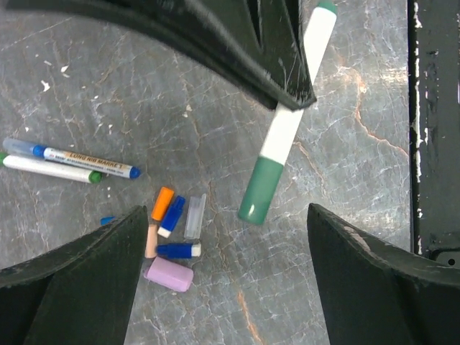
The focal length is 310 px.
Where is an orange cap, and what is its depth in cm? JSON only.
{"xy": [163, 201], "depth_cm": 29.3}
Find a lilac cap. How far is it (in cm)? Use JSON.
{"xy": [167, 273], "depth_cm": 28.5}
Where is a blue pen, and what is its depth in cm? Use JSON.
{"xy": [16, 146], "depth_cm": 29.9}
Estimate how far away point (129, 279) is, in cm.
12.0
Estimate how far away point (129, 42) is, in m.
0.298
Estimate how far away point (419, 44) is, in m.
0.289
